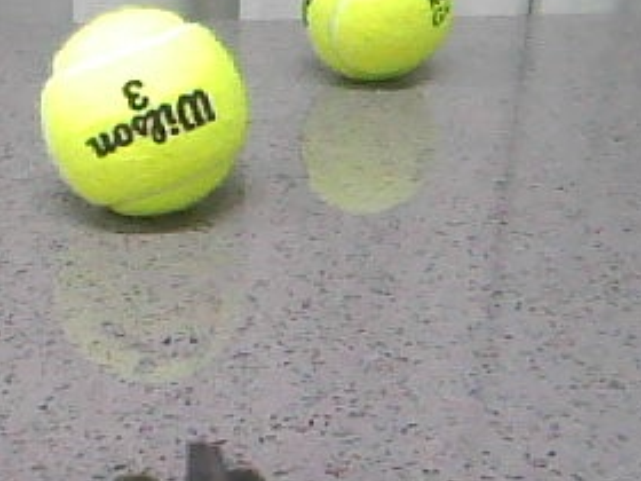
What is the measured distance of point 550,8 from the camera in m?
0.661

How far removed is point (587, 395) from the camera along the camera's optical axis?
0.946 feet

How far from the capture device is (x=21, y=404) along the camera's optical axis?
0.276m

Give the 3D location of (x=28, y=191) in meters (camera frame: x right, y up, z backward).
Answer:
(-0.107, 0.018, -0.407)

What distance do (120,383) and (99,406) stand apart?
11mm

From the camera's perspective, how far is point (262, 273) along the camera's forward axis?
0.348m

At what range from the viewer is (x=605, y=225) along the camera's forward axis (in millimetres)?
386

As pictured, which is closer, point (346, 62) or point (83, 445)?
point (83, 445)

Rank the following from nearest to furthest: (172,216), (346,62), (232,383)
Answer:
1. (232,383)
2. (172,216)
3. (346,62)

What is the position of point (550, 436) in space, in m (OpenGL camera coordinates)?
(0.053, -0.046, -0.271)

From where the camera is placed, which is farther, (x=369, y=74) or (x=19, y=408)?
(x=369, y=74)

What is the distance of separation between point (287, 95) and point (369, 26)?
0.048 metres

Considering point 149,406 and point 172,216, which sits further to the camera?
point 172,216

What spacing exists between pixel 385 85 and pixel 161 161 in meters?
0.199

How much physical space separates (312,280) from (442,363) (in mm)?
59

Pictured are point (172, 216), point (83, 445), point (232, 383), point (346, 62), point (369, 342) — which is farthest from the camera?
point (346, 62)

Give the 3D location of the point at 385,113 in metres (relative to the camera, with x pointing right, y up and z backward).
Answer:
(0.027, 0.054, -0.493)

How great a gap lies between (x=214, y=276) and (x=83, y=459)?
0.333ft

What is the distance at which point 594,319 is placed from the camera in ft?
1.066

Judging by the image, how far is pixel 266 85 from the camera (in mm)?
531

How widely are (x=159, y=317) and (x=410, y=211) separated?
11.3 centimetres

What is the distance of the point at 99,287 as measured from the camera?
0.337 metres

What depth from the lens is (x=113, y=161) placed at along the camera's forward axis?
0.354m
